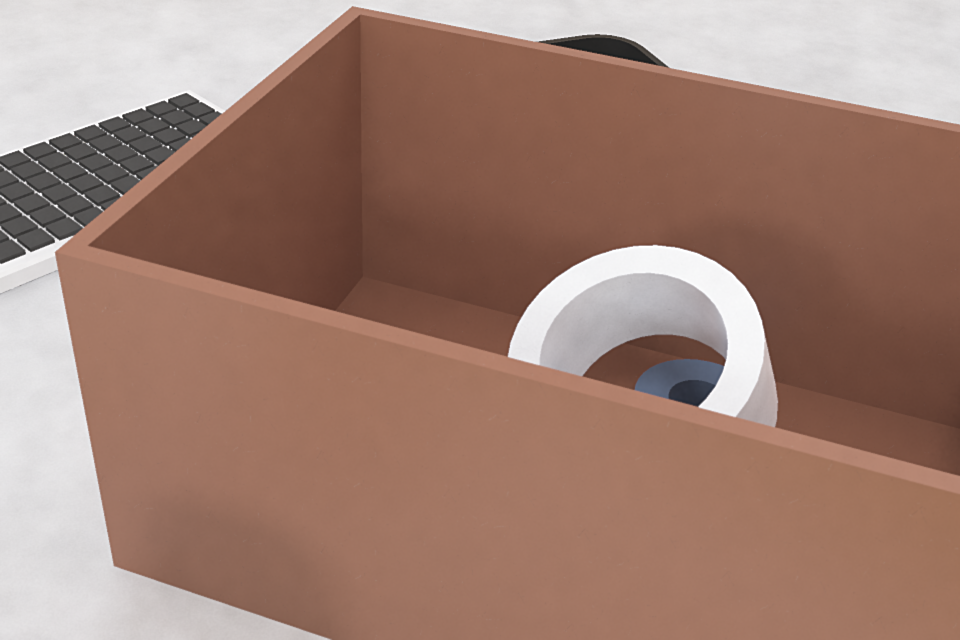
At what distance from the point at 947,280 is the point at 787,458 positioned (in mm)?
268

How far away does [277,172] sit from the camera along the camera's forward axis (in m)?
0.597

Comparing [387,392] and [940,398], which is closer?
[387,392]

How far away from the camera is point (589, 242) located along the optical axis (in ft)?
2.208

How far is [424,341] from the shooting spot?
1.382 ft

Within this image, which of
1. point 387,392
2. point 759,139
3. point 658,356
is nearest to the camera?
point 387,392

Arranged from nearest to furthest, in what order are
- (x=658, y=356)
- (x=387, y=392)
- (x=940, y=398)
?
(x=387, y=392)
(x=940, y=398)
(x=658, y=356)

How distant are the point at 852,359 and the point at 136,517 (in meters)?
0.375

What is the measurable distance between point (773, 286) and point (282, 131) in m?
0.267

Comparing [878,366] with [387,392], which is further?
[878,366]

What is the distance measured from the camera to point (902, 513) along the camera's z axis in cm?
38.5

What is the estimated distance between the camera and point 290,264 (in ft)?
2.093

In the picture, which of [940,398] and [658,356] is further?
[658,356]

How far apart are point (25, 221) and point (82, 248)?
321 mm

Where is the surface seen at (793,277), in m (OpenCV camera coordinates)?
(0.164, -0.022, 0.641)

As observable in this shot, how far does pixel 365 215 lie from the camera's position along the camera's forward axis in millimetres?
717

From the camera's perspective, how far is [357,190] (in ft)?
2.301

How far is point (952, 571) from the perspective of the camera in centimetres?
39.1

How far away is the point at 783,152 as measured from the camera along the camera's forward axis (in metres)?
0.604

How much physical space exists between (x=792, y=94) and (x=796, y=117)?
1.1 cm

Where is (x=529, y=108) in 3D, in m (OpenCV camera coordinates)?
(0.026, -0.110, 0.640)

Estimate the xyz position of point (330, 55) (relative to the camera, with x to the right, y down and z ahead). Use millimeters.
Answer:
(-76, -134, 622)

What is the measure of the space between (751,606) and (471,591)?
0.110 m
